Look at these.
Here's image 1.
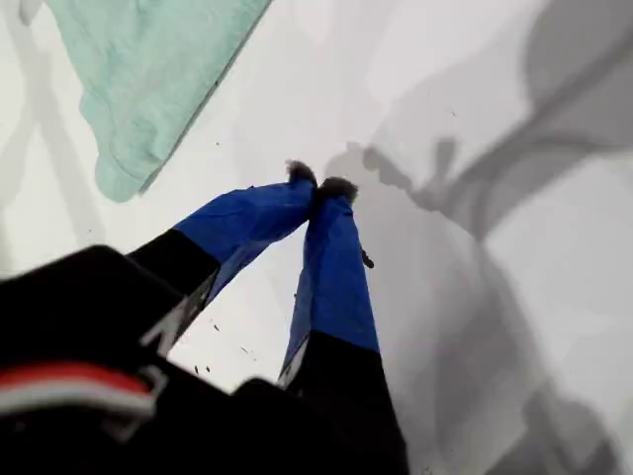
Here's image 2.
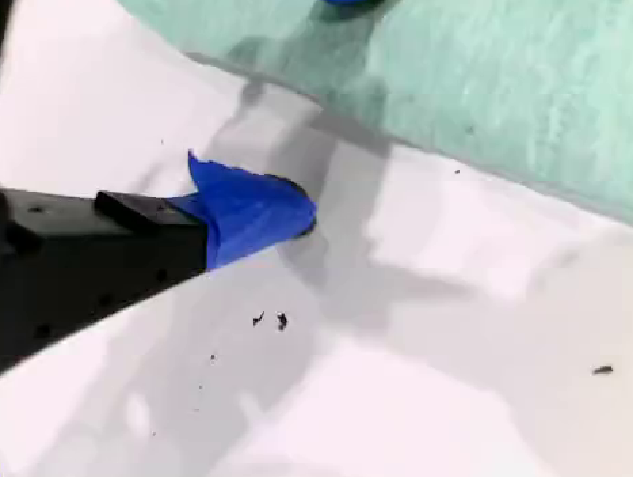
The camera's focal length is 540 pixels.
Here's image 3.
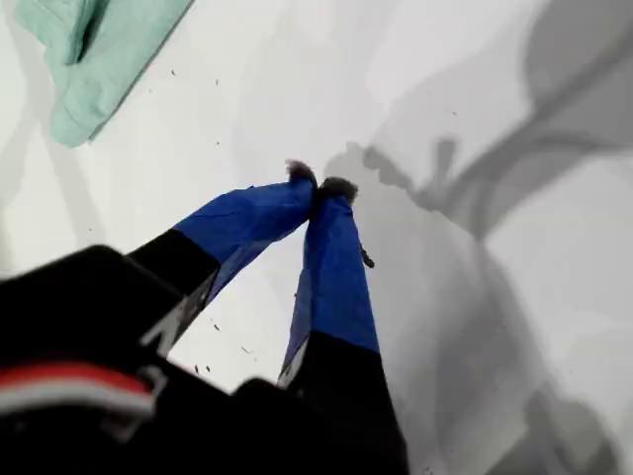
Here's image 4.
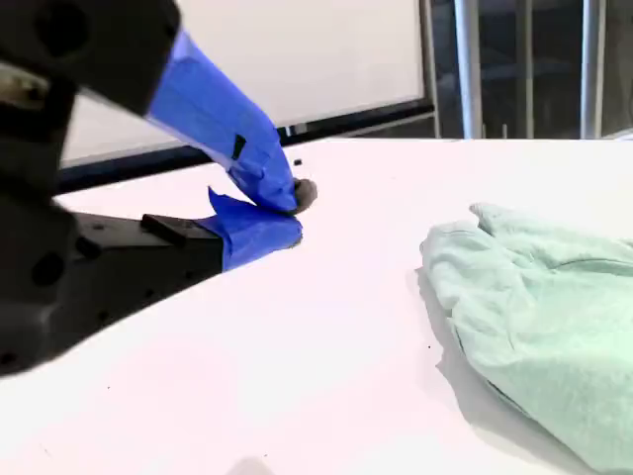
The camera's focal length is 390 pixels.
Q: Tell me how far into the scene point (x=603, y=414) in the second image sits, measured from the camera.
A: Its depth is about 94 mm.
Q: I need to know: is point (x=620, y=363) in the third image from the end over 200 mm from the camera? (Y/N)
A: N
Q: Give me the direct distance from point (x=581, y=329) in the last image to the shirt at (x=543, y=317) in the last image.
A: Approximately 13 mm.
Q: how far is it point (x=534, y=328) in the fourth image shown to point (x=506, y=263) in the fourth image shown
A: It's about 41 mm.
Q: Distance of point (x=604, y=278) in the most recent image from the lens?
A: It's 160 mm away.
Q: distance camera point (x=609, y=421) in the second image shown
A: Around 93 mm.
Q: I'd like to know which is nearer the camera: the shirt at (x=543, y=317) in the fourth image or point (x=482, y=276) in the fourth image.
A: The shirt at (x=543, y=317) in the fourth image is in front.
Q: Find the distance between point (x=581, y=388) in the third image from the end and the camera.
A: 96 mm from the camera.
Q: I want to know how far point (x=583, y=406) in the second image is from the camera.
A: It's about 96 mm away.
